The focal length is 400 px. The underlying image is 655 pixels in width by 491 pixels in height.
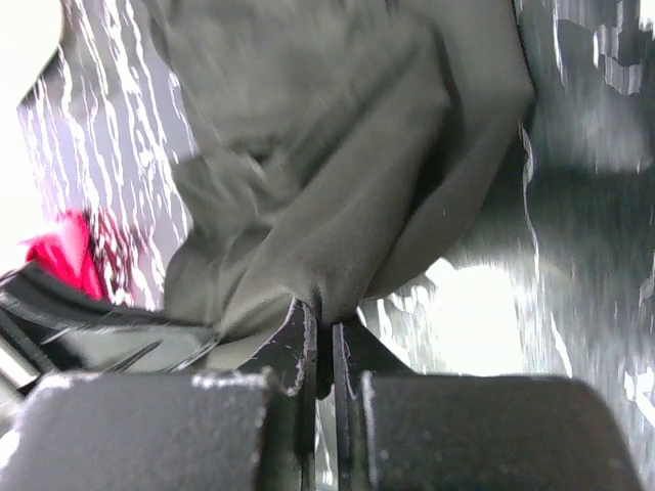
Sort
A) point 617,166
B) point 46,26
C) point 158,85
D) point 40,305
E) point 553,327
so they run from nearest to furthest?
point 617,166 < point 553,327 < point 40,305 < point 158,85 < point 46,26

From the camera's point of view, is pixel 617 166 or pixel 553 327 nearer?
pixel 617 166

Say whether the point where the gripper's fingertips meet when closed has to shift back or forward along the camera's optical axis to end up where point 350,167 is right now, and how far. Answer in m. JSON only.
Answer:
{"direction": "forward", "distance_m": 0.077}

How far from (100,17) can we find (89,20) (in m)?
0.028

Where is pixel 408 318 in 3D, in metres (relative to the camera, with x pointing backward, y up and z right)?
(-0.248, -0.043, 0.048)

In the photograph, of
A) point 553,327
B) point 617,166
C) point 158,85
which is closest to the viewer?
point 617,166

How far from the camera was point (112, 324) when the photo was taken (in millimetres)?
248

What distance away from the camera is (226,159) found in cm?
32.2

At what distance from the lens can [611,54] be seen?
16.1cm

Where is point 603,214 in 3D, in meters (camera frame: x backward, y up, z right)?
(-0.173, 0.016, 0.119)

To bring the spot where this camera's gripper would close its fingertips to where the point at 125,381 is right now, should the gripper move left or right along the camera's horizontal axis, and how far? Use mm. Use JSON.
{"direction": "left", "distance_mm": 16}

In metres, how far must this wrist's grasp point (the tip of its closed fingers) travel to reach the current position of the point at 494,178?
0.112

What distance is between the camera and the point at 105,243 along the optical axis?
1.725 ft

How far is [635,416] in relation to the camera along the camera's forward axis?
0.180m

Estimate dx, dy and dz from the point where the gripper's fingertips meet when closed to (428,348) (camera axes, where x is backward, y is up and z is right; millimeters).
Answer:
(-95, -41, 61)

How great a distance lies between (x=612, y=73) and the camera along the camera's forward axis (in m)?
0.162

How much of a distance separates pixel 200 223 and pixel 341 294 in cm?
25.6

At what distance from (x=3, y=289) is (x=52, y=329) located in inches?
1.35

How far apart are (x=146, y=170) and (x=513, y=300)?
375 millimetres

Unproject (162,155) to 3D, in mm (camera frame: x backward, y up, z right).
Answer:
(-395, 93, -168)

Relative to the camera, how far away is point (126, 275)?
1.658ft

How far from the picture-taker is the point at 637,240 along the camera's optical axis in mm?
167

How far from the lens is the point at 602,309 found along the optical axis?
180 mm

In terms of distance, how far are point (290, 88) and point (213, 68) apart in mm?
88

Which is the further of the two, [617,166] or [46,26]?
[46,26]

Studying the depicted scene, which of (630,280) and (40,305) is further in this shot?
(40,305)

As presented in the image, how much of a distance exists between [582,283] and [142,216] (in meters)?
0.422
